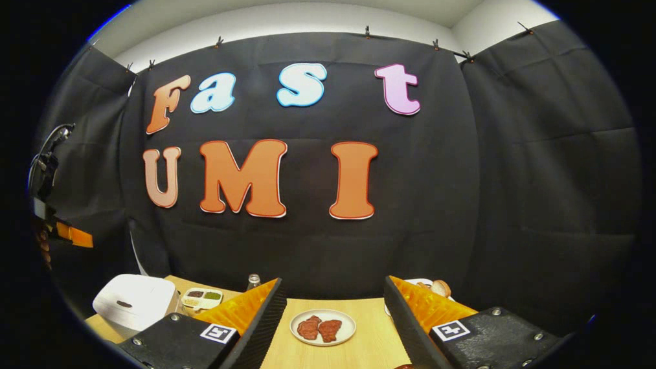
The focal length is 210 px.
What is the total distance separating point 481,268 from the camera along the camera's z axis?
614 millimetres

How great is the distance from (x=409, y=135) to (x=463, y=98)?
45.1cm

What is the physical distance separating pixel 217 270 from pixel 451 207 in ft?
3.38

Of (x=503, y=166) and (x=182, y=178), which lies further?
(x=182, y=178)

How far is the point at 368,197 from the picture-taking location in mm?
750

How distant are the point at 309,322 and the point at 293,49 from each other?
1201mm

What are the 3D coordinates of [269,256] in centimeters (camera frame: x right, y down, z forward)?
(-22.4, 31.0, 73.3)

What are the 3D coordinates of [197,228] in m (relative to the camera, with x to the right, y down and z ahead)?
(-0.541, 0.203, 0.724)

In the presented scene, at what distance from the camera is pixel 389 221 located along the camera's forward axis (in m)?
0.76

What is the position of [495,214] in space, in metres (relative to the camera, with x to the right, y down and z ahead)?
(0.666, 0.133, 0.620)

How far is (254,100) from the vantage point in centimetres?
72.2

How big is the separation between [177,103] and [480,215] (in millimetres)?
1479

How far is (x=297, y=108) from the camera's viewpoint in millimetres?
734

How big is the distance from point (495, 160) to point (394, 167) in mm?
456

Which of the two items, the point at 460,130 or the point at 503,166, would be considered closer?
the point at 503,166

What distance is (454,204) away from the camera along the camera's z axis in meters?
0.75

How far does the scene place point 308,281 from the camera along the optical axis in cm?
73.6

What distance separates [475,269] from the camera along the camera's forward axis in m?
0.65

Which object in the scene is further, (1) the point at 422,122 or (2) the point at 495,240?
(1) the point at 422,122

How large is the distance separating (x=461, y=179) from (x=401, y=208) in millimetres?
312

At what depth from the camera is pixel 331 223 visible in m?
0.74
